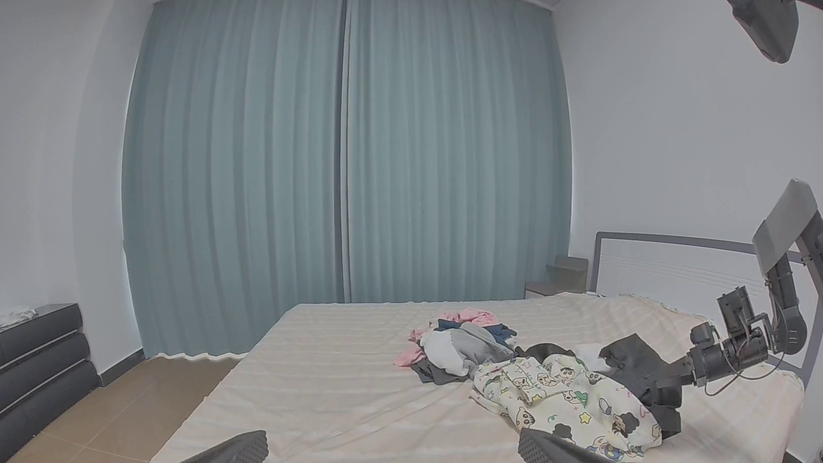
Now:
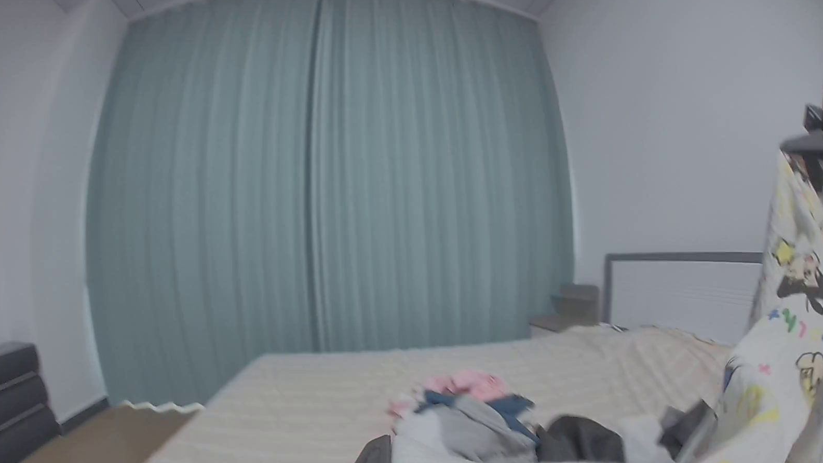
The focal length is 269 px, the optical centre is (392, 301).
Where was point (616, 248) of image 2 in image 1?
[606, 227]
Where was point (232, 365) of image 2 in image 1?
[265, 317]
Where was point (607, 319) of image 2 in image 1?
[593, 288]
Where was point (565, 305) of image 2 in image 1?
[558, 275]
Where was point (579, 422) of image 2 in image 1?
[548, 347]
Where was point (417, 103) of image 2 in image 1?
[435, 88]
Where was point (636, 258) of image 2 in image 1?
[621, 237]
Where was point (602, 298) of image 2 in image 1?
[591, 270]
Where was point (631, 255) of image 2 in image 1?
[617, 234]
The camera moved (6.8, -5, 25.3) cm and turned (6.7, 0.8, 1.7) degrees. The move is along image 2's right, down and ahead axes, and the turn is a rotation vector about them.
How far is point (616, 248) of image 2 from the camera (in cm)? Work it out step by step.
Same point in image 1: (606, 227)
Lens distortion: too large to triangulate
Depth by eye ≈ 131.7 cm
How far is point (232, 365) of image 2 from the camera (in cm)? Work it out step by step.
Same point in image 1: (265, 317)
Lens distortion: too large to triangulate
Depth by eye ≈ 143.4 cm
